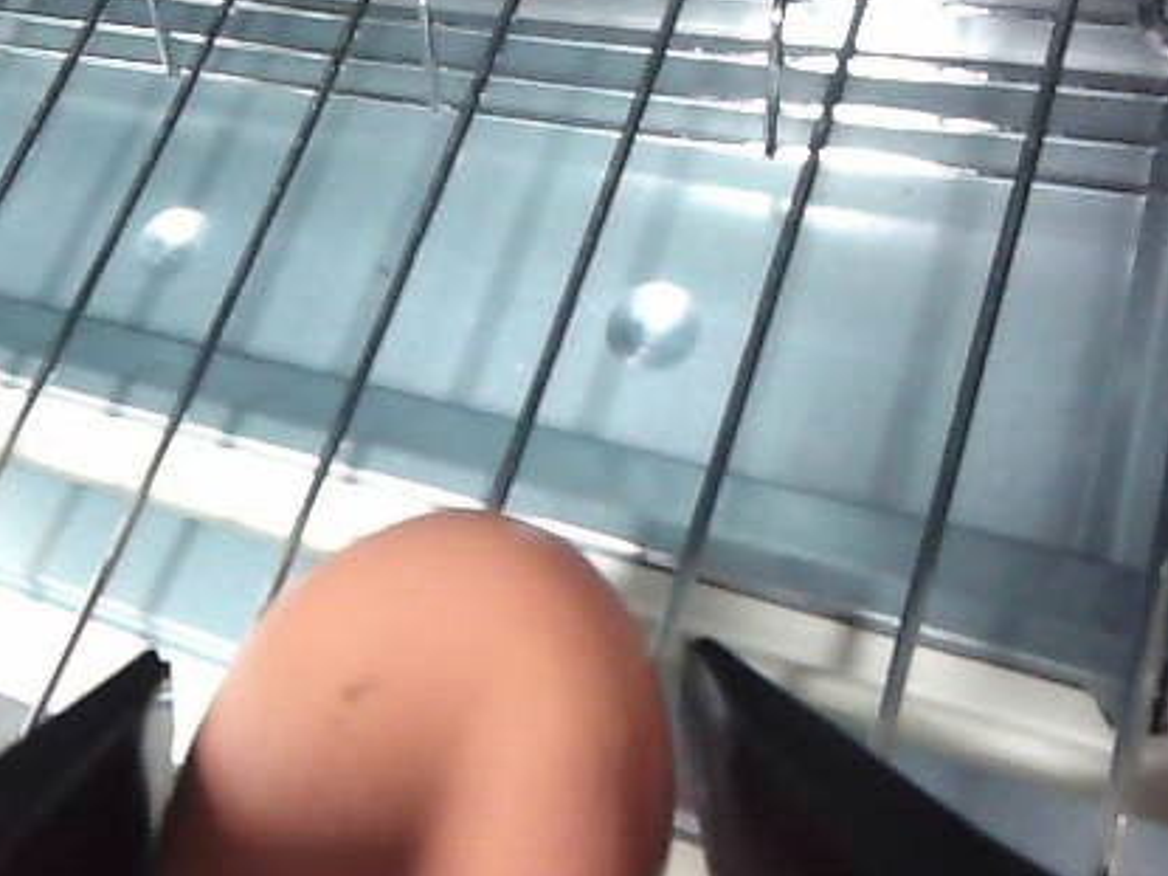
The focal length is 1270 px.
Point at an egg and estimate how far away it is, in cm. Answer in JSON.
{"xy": [412, 849], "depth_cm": 9.4}
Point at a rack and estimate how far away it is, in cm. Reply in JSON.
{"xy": [975, 21], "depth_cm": 21.5}
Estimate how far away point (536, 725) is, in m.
0.100
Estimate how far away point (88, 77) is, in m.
0.291
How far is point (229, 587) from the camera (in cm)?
20.7
